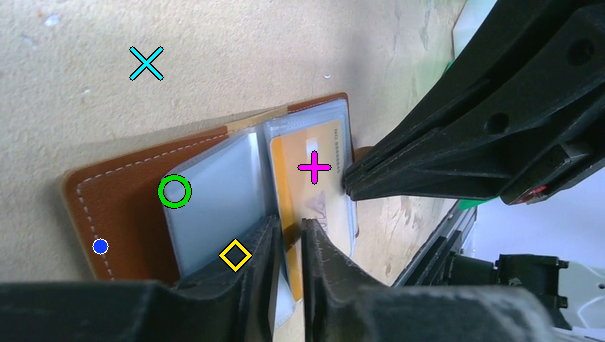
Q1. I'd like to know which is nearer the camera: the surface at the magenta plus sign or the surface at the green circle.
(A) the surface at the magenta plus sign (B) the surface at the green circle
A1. (B)

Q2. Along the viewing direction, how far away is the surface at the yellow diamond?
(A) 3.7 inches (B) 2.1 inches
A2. (A)

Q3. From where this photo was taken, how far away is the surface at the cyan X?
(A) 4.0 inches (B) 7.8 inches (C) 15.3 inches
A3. (A)

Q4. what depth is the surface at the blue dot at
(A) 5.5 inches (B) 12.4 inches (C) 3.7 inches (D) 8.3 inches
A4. (C)

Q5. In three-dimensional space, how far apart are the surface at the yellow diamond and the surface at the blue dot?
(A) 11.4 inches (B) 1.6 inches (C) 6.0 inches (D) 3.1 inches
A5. (B)

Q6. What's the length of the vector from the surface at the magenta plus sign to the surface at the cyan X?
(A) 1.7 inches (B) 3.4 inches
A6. (B)

